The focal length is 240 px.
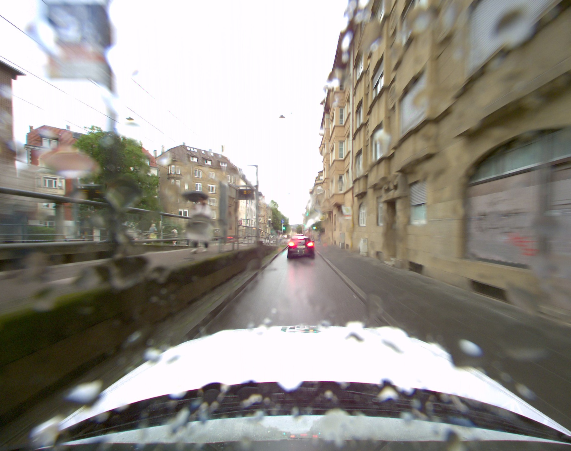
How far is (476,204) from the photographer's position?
5.83 meters

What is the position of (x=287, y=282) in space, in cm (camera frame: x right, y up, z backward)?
(10, -181, -775)

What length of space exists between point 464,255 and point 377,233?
267 inches

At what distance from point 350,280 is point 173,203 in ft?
190

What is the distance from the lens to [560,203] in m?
3.94

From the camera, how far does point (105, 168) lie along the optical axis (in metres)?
2.99

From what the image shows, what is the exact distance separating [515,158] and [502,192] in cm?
72

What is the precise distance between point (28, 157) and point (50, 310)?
245 centimetres

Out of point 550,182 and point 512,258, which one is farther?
point 512,258

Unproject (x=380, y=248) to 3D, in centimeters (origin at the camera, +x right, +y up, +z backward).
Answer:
(504, -120, -1248)

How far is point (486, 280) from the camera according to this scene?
204 inches

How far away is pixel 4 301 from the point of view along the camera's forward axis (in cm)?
218

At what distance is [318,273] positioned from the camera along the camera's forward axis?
923cm

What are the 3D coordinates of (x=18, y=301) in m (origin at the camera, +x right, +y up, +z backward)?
(-2.29, -0.65, -2.17)

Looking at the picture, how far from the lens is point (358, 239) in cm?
1720

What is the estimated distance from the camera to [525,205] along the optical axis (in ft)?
14.8

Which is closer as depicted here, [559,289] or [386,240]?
[559,289]

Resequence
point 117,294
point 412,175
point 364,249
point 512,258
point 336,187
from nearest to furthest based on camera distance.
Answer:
point 117,294, point 512,258, point 412,175, point 364,249, point 336,187

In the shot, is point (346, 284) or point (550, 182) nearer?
point (550, 182)

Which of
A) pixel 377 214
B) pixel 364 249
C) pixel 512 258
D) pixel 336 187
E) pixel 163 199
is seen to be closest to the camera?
pixel 512 258

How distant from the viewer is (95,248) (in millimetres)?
2801

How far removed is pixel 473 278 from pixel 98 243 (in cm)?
727

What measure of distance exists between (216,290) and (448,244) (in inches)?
255
